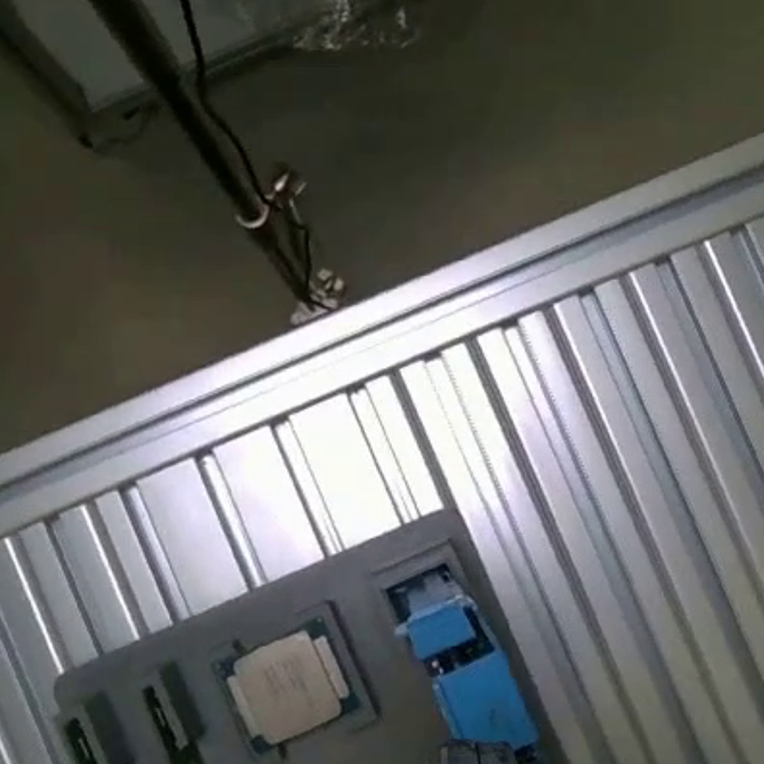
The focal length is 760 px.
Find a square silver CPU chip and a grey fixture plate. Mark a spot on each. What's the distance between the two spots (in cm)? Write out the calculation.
Square silver CPU chip: pixel (290, 683), depth ≈ 33.7 cm
Grey fixture plate: pixel (361, 575), depth ≈ 35.3 cm
Difference in the image plane ≈ 5.5 cm
Depth difference = 35.3 - 33.7 = 1.6 cm
Straight-line distance = √(difference in the image plane² + depth difference²) = √(5.5² + 1.6²) = 5.7 cm
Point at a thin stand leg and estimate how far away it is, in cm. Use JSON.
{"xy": [226, 174], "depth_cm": 45.2}
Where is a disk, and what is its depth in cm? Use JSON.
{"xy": [456, 662], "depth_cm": 20.2}
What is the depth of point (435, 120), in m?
1.217
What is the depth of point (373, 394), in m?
0.362
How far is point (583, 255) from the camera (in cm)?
36.8
